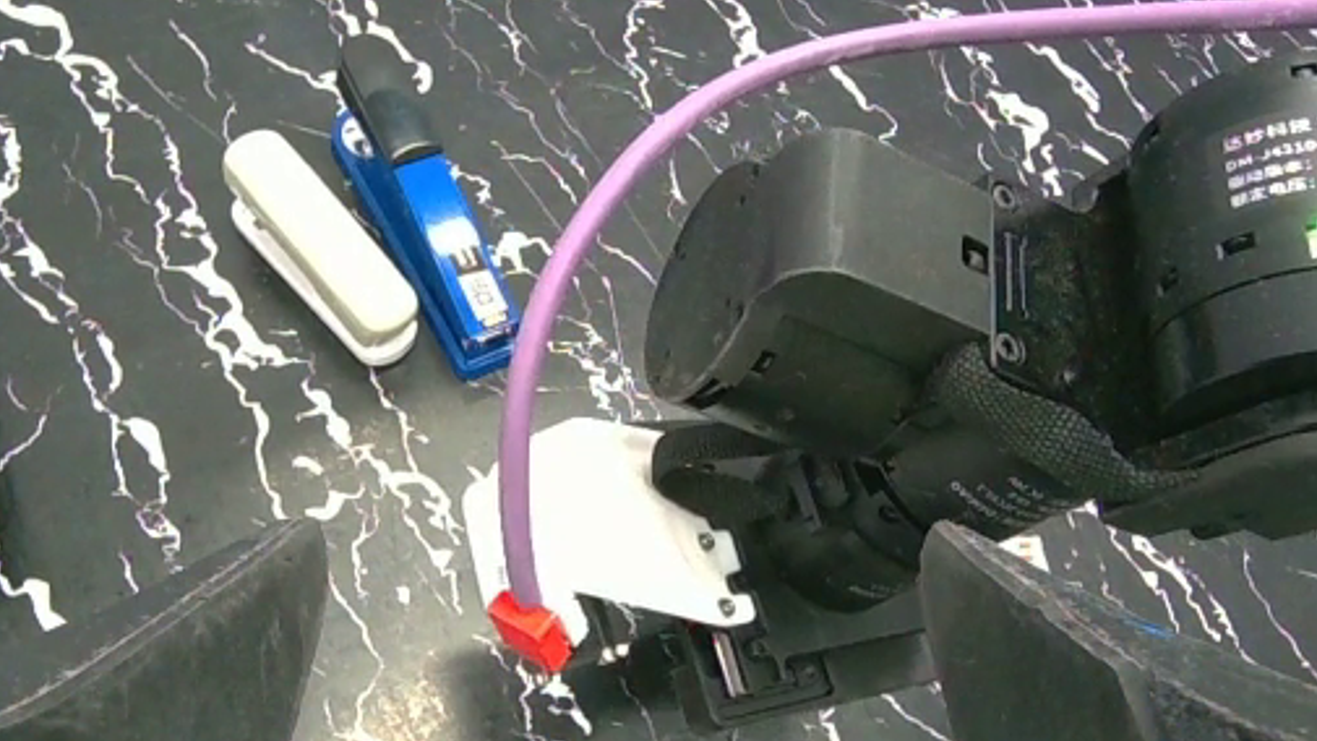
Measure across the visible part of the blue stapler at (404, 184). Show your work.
Physical size ≈ 15.4 cm
Edge pixels: (342, 51), (492, 373)
Apparent size = √((492 − 342)² + (373 − 51)²) = 355 px
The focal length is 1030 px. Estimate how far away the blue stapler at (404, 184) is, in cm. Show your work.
Distance from the camera = focal length × physical size / apparent size = 1030 × 15.4 / 355 = 44.7 cm
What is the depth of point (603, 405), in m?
0.461
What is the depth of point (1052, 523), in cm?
48.3
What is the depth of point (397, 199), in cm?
44.3
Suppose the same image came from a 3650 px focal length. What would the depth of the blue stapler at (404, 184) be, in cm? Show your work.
Distance from the camera = focal length × physical size / apparent size = 3650 × 15.4 / 355 = 158.3 cm
